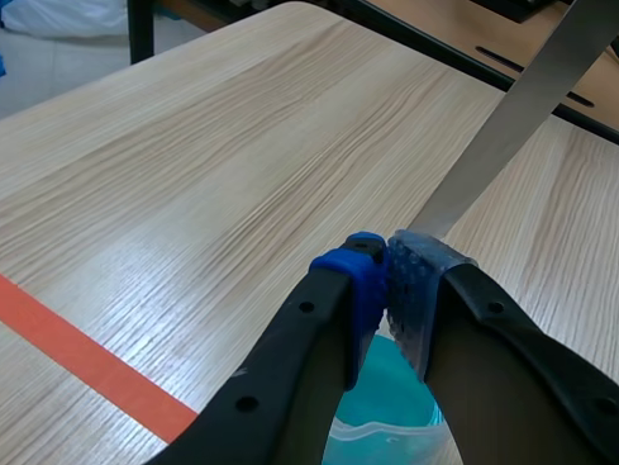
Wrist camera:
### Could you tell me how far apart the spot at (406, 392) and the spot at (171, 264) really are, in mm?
173 mm.

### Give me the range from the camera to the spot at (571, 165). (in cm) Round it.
52 cm.

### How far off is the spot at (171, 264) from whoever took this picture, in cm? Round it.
33 cm.

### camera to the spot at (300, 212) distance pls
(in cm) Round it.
39 cm.

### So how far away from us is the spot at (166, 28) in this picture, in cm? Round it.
192 cm.

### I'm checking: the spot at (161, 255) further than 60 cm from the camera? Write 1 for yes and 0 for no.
0

